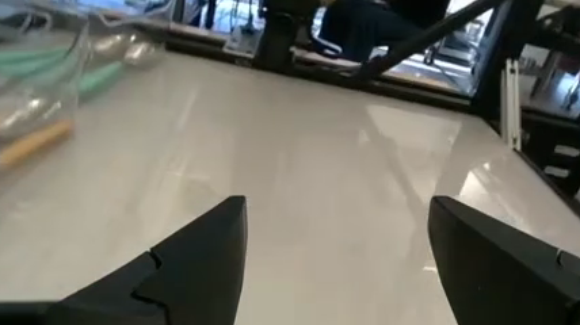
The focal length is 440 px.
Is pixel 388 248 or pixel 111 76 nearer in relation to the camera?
pixel 388 248

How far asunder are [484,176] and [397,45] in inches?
10.51

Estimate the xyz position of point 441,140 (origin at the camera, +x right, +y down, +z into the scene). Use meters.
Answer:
(0.211, -0.031, 0.607)

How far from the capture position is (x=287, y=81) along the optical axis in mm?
678

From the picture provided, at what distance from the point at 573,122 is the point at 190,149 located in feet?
2.297

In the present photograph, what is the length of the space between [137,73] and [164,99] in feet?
0.262

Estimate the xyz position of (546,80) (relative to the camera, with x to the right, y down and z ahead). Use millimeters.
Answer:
(2117, -675, 3516)

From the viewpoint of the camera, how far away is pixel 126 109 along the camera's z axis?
0.483 metres

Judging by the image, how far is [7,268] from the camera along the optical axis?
10.67 inches

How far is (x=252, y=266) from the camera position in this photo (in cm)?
32.0

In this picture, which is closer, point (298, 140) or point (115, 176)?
point (115, 176)

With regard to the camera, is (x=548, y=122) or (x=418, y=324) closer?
(x=418, y=324)

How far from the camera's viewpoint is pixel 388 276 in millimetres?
341

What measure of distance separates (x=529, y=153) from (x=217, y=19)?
2383 mm

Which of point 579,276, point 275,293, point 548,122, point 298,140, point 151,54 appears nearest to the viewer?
point 579,276

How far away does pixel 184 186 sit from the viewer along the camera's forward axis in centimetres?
38.5

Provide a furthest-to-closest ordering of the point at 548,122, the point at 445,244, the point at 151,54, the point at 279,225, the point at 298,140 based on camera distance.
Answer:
the point at 548,122, the point at 151,54, the point at 298,140, the point at 279,225, the point at 445,244

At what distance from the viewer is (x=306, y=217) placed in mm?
384

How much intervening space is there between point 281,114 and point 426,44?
0.943 feet

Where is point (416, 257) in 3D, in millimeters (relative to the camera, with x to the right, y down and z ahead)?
(106, 80, 368)

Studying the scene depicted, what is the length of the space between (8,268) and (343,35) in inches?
83.84

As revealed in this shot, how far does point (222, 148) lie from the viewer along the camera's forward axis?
455 mm

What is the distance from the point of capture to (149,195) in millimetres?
363
